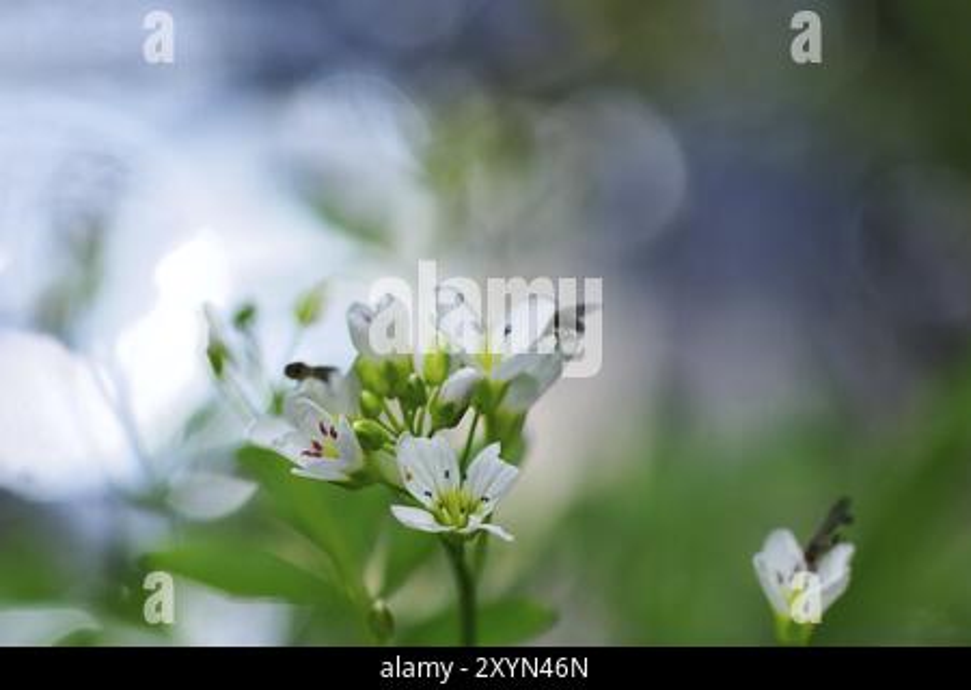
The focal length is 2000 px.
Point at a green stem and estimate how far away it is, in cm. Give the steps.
Pixel: (462, 591)
Edges: (454, 542), (471, 645)
Span in pixels = sqrt((471 - 454)**2 + (645 - 542)**2) = 104 px
Physical span ~ 1.1 cm
Depth = focal length * physical span / span in pixels = 2000 * 1.1 / 104 = 21.2 cm
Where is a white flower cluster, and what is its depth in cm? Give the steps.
Pixel: (424, 408)
Edges: (260, 443), (562, 369)
Span in pixels = sqrt((562 - 260)**2 + (443 - 369)**2) = 311 px
Physical span ~ 3.3 cm
Depth = focal length * physical span / span in pixels = 2000 * 3.3 / 311 = 21.2 cm
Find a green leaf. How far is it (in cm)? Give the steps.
Pixel: (244, 570)
Edges: (145, 557), (344, 598)
Span in pixels = sqrt((344 - 145)**2 + (598 - 557)**2) = 203 px
Physical span ~ 2.3 cm
Depth = focal length * physical span / span in pixels = 2000 * 2.3 / 203 = 22.7 cm
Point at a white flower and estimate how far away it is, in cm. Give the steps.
Pixel: (449, 488)
Edges: (400, 471), (499, 501)
Span in pixels = sqrt((499 - 400)**2 + (501 - 471)**2) = 103 px
Physical span ~ 1.1 cm
Depth = focal length * physical span / span in pixels = 2000 * 1.1 / 103 = 21.4 cm
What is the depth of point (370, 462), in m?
0.212
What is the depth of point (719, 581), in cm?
29.6
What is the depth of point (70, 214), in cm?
28.7
